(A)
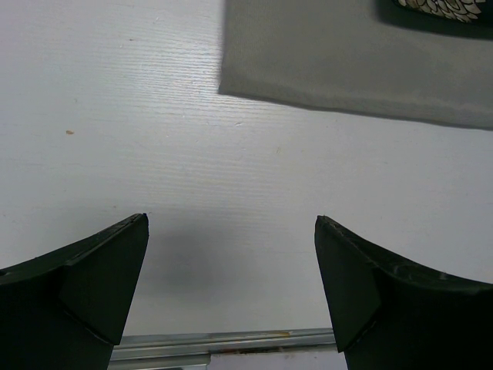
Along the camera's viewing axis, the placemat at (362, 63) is 30.1 cm out.
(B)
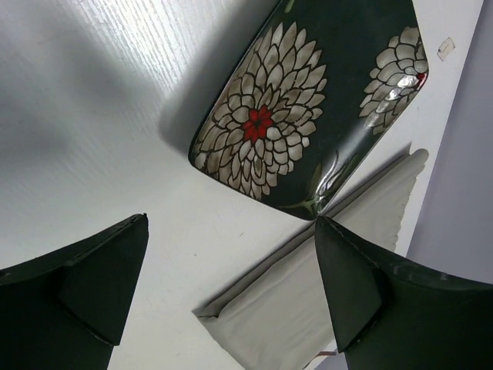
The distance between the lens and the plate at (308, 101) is 24.6 cm.
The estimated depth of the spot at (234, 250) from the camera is 32.1 cm.
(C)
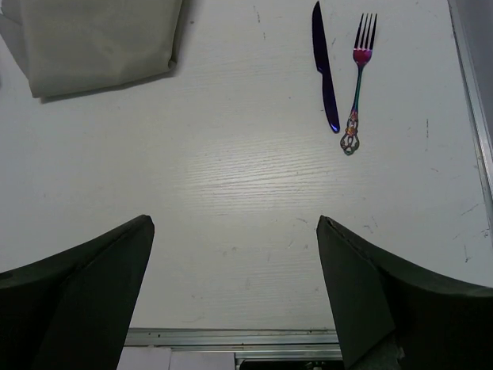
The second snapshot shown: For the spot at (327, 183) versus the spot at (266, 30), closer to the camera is the spot at (266, 30).
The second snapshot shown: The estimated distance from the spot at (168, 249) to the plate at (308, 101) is 17.2 cm.
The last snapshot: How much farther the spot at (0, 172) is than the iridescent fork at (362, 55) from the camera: 8.1 cm.
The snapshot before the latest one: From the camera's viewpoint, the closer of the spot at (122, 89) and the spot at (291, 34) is the spot at (122, 89).
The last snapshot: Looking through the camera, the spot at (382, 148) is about 42.1 cm away.
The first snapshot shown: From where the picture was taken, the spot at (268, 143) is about 30.7 cm away.
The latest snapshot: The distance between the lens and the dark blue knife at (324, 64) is 45.7 cm.
